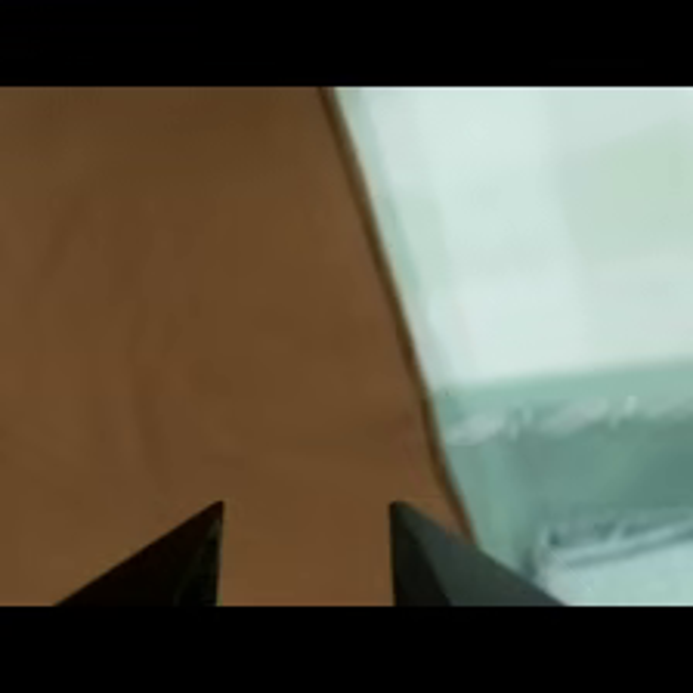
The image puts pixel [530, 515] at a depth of 29.3 centimeters.
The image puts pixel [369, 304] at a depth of 28.8 centimeters.
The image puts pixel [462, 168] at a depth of 25.9 centimeters.
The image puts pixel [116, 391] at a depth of 34.9 centimeters.
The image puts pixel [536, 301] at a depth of 26.4 centimeters.
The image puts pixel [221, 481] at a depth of 34.5 centimeters.
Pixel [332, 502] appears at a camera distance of 32.6 centimeters.
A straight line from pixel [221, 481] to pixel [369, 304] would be 11.8 centimeters long.
